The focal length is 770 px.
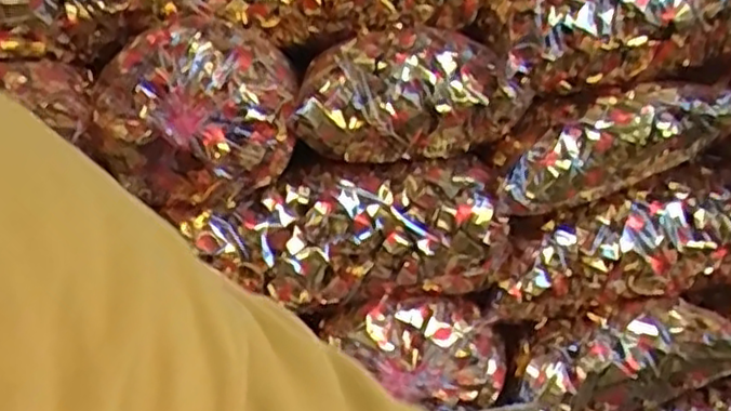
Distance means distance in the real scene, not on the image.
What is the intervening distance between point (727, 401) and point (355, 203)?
0.719 metres

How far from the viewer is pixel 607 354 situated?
1.235 m

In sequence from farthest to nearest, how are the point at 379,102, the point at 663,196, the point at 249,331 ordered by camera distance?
1. the point at 663,196
2. the point at 379,102
3. the point at 249,331

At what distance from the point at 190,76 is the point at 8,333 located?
944 mm

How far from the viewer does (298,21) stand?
1247 millimetres

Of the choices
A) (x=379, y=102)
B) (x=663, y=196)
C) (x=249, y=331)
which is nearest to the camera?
(x=249, y=331)

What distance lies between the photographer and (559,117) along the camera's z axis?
125.1cm

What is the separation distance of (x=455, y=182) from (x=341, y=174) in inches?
7.14

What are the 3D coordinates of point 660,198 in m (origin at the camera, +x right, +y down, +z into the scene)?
(0.494, -0.012, 1.296)

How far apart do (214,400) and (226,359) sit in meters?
0.013

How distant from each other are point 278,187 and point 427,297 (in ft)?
0.949

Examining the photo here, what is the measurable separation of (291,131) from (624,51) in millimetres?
591

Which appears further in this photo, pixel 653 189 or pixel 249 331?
pixel 653 189

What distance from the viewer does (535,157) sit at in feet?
3.974

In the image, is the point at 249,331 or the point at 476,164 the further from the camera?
the point at 476,164

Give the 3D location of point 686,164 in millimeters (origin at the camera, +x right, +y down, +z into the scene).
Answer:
(524, -66, 1263)

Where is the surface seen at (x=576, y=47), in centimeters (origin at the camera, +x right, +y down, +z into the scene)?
(34.2, -25.6, 124.9)

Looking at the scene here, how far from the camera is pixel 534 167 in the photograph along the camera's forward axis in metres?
1.207

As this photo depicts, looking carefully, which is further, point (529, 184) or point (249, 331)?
point (529, 184)

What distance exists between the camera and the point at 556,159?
1.212m

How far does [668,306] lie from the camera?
1284 mm

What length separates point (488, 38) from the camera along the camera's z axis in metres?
1.306

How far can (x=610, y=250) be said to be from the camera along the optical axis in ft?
4.179
